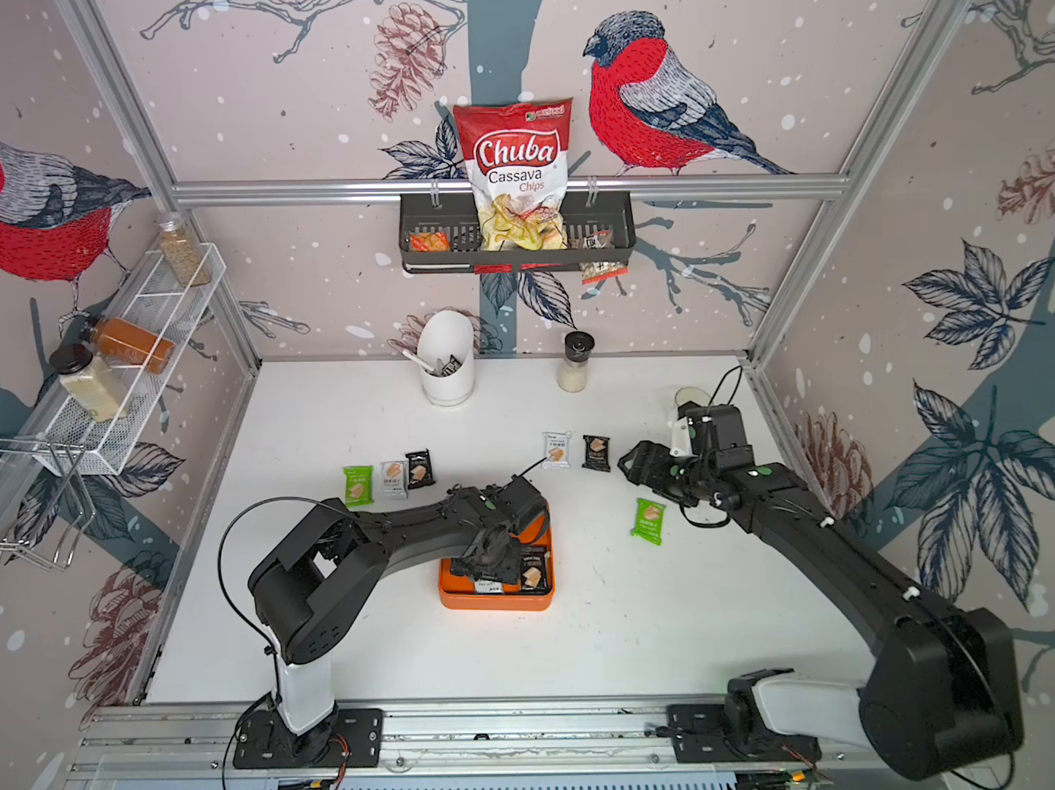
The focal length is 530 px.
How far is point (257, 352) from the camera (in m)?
1.25
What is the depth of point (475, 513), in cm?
64.8
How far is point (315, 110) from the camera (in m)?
0.87
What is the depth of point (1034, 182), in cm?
64.3
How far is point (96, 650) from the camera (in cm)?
78.1
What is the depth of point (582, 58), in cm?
82.3
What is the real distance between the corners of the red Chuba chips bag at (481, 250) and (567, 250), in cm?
14.6
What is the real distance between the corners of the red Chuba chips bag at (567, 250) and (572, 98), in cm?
22.5
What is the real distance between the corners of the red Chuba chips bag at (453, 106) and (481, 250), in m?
0.22
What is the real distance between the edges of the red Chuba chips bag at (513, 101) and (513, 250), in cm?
22.0
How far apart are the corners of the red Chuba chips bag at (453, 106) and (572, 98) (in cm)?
18.3
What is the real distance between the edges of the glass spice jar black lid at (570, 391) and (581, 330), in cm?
13.9
